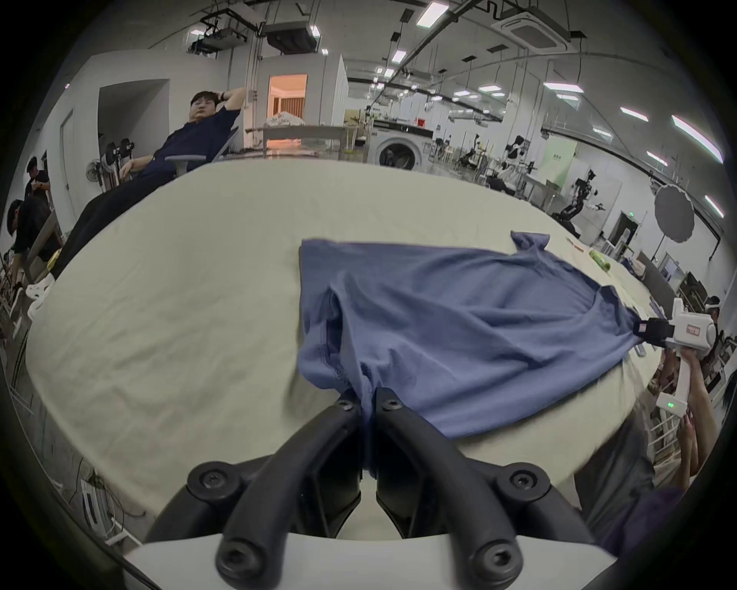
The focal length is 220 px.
dist the shirt at (458,331) to the spot at (397,188):
0.577 meters
dist the spot at (288,217) to the spot at (530,265):
0.484 meters
dist the spot at (247,441) to the spot at (512,214):
0.996 meters
dist the spot at (504,451) to the spot at (182,263):
0.458 meters
